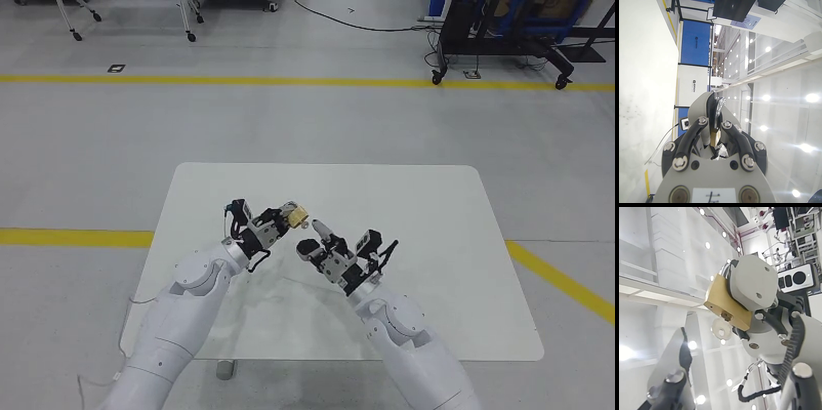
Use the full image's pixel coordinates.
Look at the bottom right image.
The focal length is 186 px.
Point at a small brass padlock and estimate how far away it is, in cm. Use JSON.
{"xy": [725, 303], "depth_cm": 21.2}
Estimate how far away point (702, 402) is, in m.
4.688
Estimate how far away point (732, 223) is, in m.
7.279
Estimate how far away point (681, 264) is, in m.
4.661
